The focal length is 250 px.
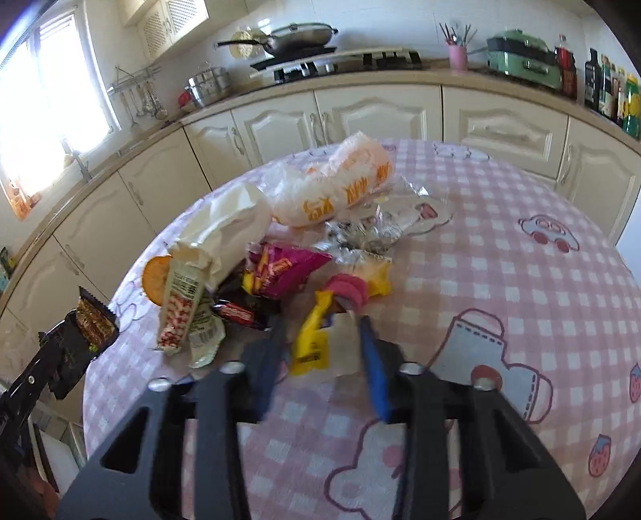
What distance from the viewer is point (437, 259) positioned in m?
0.162

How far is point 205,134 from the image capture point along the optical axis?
1014mm

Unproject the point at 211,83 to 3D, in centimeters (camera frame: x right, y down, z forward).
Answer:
(-65.8, -108.1, 111.6)

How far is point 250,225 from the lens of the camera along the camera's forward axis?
0.176 metres

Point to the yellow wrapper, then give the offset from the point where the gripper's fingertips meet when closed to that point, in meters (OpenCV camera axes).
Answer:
(310,340), offset (-0.005, -0.001, -0.024)

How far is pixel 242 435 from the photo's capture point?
10.6 cm

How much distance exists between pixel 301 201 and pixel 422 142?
0.229 metres

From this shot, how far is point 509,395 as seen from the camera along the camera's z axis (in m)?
0.087

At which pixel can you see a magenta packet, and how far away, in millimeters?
(284,265), 137 millimeters

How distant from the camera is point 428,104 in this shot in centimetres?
54.6

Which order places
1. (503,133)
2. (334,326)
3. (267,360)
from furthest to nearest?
(503,133) > (334,326) > (267,360)

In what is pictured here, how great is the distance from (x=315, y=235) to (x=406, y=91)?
622 mm

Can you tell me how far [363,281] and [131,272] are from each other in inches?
10.93

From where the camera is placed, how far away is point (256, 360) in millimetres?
82

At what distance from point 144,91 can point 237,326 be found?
1953 millimetres

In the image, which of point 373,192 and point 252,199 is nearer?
point 252,199

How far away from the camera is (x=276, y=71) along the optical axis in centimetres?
84.7

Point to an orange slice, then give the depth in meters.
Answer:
(154, 275), 0.160 meters

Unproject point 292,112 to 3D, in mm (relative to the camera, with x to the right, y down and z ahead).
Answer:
(-97, -527, 763)

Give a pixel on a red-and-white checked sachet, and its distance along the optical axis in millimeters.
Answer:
[180, 303], 153 millimeters
